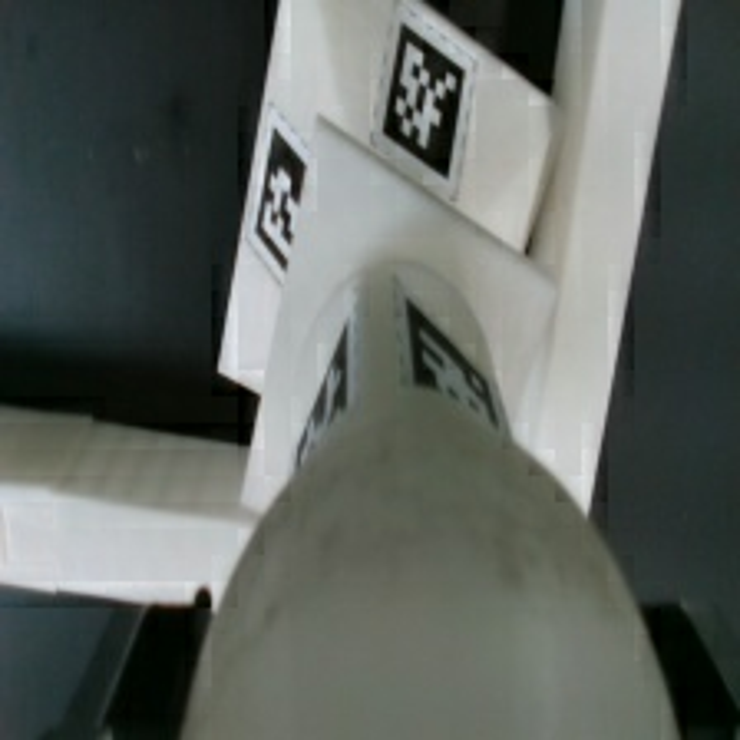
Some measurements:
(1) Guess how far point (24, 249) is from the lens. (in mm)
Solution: About 177 mm
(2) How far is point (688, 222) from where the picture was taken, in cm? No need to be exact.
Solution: About 18 cm
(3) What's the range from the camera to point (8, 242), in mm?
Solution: About 176 mm
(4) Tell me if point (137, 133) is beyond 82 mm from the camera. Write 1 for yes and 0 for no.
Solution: 1
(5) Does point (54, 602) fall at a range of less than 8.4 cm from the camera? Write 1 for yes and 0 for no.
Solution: 0
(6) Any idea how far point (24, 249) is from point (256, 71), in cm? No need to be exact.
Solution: About 9 cm
